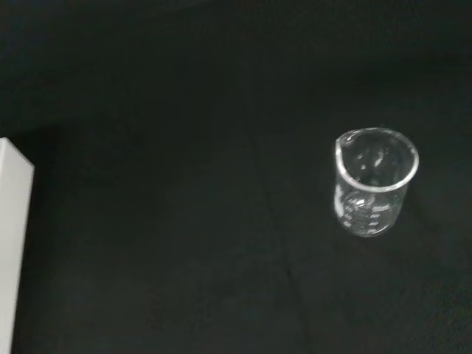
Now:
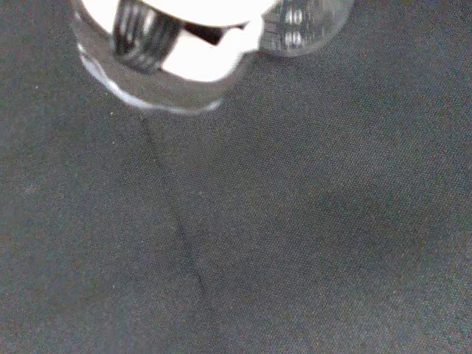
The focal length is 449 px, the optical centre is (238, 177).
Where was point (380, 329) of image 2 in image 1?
out of view
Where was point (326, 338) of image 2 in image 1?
out of view
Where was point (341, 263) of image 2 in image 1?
out of view
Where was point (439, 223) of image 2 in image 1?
[440, 343]
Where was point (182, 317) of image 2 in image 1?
out of view
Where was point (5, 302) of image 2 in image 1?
out of view
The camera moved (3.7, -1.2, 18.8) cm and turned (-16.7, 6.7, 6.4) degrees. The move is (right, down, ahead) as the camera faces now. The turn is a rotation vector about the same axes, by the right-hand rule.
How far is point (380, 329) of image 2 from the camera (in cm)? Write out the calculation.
Same point in image 1: out of view, so can't triangulate
Depth ≈ 15.4 cm
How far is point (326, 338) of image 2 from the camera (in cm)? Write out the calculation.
Same point in image 1: out of view, so can't triangulate
Depth ≈ 15.5 cm
